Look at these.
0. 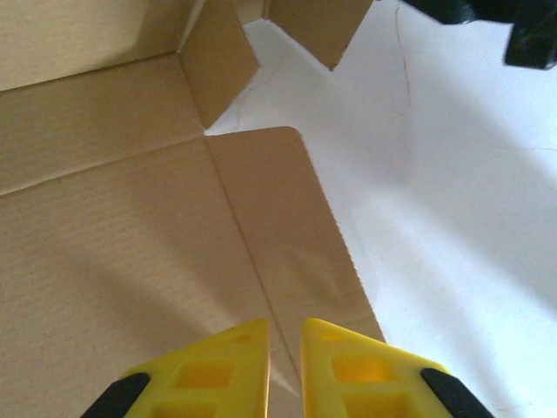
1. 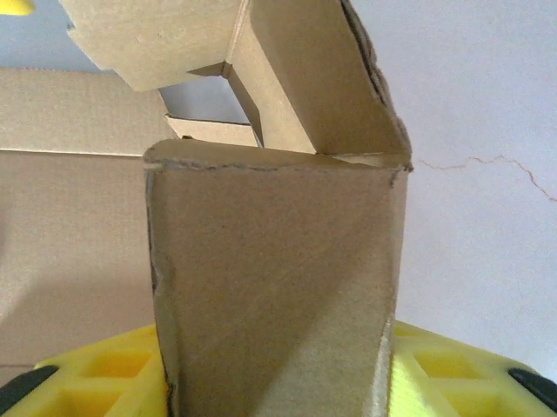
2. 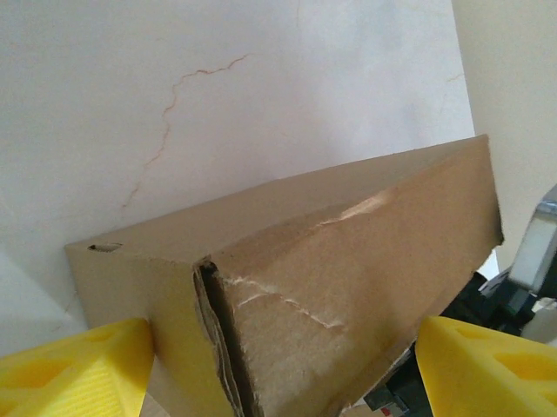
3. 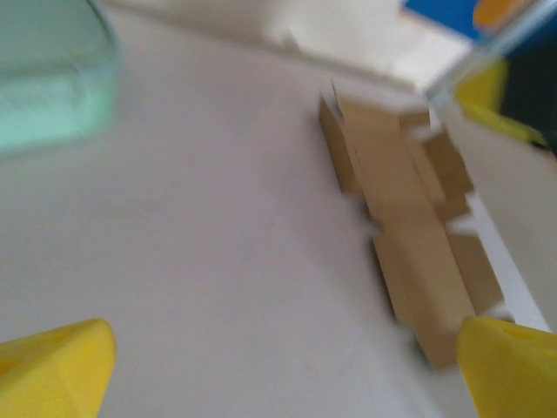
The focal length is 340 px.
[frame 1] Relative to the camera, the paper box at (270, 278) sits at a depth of 61 millimeters.
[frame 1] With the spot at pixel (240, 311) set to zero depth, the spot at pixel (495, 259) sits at 179 millimeters.
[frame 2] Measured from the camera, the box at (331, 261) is 83 millimeters away.
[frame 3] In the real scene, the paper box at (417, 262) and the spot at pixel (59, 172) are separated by 464 millimeters, point to point.
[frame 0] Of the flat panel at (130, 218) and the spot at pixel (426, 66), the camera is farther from the spot at pixel (426, 66).
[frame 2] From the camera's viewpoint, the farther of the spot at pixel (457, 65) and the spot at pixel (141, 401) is the spot at pixel (457, 65).
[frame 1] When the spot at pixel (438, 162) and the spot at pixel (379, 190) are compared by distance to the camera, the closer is the spot at pixel (379, 190).
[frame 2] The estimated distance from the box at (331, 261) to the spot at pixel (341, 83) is 284 millimeters.
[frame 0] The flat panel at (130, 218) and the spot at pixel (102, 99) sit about 62 millimeters from each other.
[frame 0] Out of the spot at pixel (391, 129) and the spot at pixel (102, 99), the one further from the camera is the spot at pixel (391, 129).
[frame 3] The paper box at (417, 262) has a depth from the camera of 502 millimeters.
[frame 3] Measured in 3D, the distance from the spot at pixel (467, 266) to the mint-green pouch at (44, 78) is 593 millimeters.
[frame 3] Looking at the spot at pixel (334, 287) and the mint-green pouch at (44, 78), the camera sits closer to the mint-green pouch at (44, 78).
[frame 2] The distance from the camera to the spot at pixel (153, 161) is 210 millimeters.
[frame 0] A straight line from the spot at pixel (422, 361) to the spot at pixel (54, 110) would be 185 millimeters long.
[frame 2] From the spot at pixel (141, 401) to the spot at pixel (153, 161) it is 151 millimeters.
